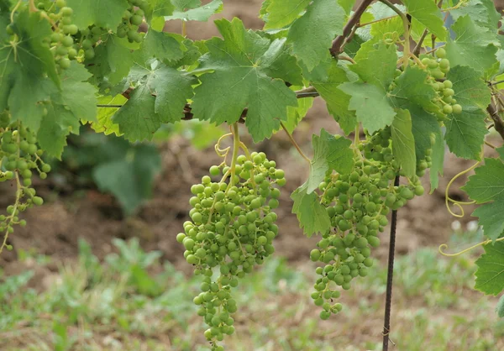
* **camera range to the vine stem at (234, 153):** 106.0 centimetres
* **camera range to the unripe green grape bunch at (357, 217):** 102.7 centimetres
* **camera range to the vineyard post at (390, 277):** 114.2 centimetres
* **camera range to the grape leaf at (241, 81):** 99.9 centimetres
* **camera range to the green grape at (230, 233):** 103.2 centimetres
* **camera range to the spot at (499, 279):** 113.1 centimetres
